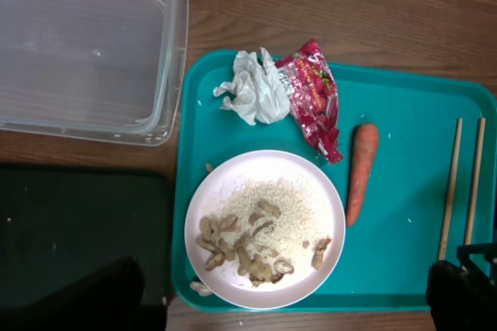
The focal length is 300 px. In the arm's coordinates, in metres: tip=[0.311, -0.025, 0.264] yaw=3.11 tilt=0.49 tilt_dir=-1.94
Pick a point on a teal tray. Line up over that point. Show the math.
Teal tray: at (415, 105)
Where the gripper would land: (246, 195)
Gap right in the picture: about 0.220 m
Gap up in the picture: about 0.118 m
Picture right, in the arm's axes = (cos(yaw), sin(yaw)) = (cos(3.11), sin(3.11)) = (-1.000, 0.032)
Picture up, in the arm's axes = (-sin(yaw), cos(yaw)) = (-0.032, -1.000)
Move = gap right * picture right + gap up * picture up = 0.220 * (-1.000, 0.032) + 0.118 * (-0.032, -1.000) = (-0.224, -0.111) m
New position = tip + move = (0.311, -0.025) + (-0.224, -0.111) = (0.087, -0.136) m
Length of the move = sqrt((-0.224)^2 + (-0.111)^2) = 0.250 m
Lined up before moving (within 0.02 m)? 0.250 >= 0.02, so no
